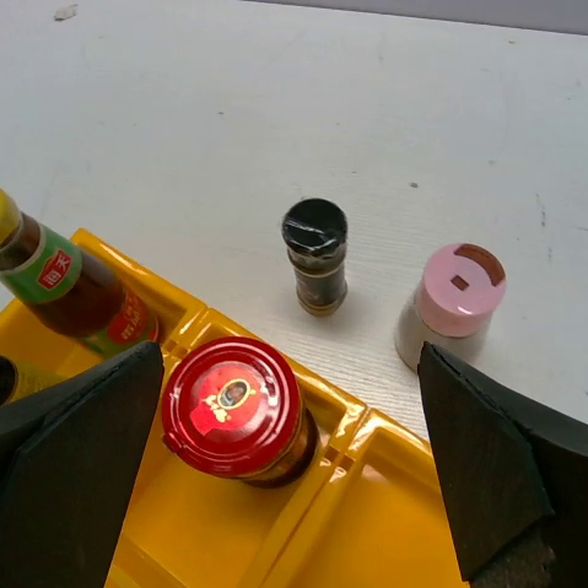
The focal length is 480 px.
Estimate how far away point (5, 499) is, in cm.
7.4
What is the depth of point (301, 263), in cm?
30.9
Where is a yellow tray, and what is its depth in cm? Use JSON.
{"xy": [360, 522], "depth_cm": 32.1}
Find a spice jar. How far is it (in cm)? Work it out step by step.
Pixel: (237, 420)
Edge pixels: (226, 477), (258, 342)
Span in the image = √((258 − 226)² + (477 − 342)²) = 139 px
Real span ≈ 6.3 cm
Distance from the camera = focal length × real span / span in the image = 480 × 6.3 / 139 = 21.8 cm
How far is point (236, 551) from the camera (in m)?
0.320
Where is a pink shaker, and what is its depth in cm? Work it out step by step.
Pixel: (449, 309)
Edge pixels: (414, 292), (487, 328)
Span in the image = √((487 − 414)² + (328 − 292)²) = 81 px
Real span ≈ 4.8 cm
Distance from the camera = focal length × real span / span in the image = 480 × 4.8 / 81 = 28.4 cm
